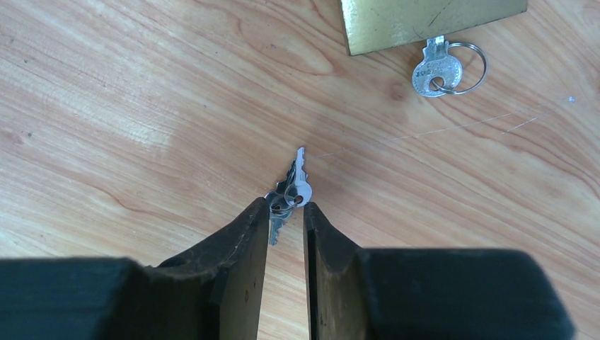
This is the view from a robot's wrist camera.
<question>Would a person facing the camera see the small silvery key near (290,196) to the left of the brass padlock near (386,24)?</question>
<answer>no</answer>
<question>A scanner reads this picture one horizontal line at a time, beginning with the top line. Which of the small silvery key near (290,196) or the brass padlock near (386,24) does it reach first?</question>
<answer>the brass padlock</answer>
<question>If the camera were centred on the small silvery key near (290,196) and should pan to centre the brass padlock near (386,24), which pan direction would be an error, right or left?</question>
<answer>left</answer>
